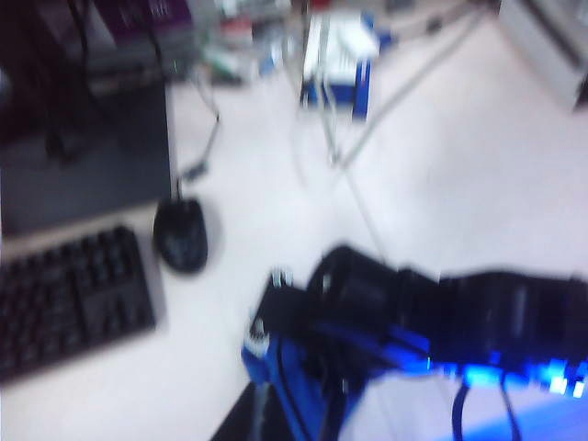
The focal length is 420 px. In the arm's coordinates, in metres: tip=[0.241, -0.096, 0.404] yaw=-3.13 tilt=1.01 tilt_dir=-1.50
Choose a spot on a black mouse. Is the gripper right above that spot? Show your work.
Black mouse: pixel (181, 237)
Spot straight below the gripper: (326, 437)
Offset right in the image: about -0.169 m
Offset up in the image: about 0.207 m
Image right, in the arm's axes = (cos(yaw), sin(yaw)) = (cos(-3.13), sin(-3.13)) = (-1.000, -0.012)
Image up, in the arm's axes = (-sin(yaw), cos(yaw)) = (0.012, -1.000)
Move = offset right * image right + offset up * image up = -0.169 * (-1.000, -0.012) + 0.207 * (0.012, -1.000) = (0.171, -0.205) m
New position = tip + move = (0.241, -0.096) + (0.171, -0.205) = (0.412, -0.301) m
Length of the move = sqrt(0.171^2 + (-0.205)^2) = 0.267 m
Lined up (within 0.02 m)? 0.267 >= 0.02, so no
